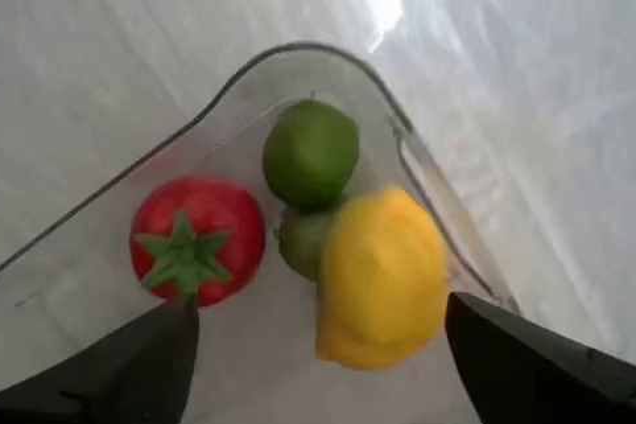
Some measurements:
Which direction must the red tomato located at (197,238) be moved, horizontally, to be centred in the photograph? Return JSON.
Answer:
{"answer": "right"}
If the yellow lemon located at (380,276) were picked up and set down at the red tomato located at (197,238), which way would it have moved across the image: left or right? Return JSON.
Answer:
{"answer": "left"}
